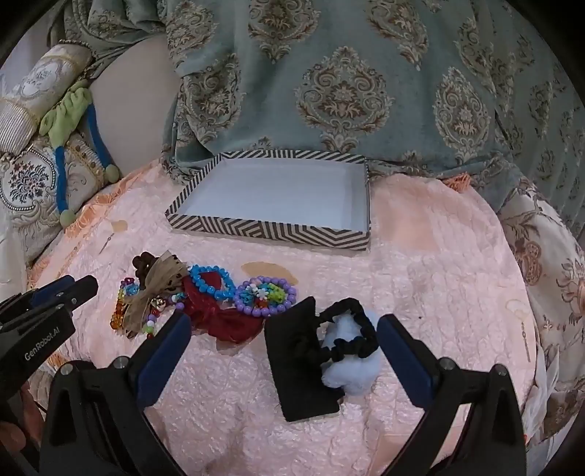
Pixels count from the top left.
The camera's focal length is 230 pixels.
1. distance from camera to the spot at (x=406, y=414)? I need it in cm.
Roughly 13.8 centimeters
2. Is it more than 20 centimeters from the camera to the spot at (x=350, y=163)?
Yes
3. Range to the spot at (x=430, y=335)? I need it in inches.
Roughly 7.5 inches
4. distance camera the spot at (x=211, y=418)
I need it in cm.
Roughly 15.5 centimeters
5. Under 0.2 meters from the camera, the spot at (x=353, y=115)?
No
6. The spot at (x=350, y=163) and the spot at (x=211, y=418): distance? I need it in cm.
Roughly 47.3 centimeters
